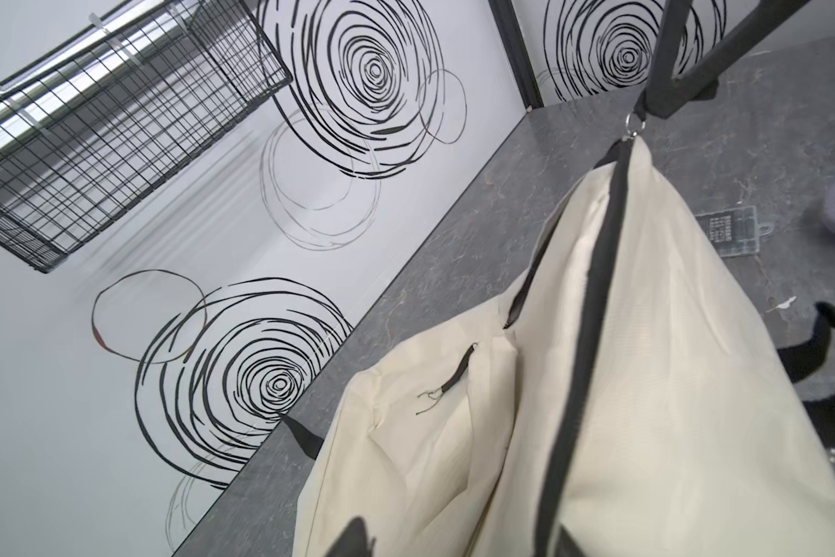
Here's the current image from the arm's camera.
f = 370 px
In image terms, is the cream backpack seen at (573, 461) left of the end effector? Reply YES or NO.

NO

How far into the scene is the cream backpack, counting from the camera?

roughly 4 inches

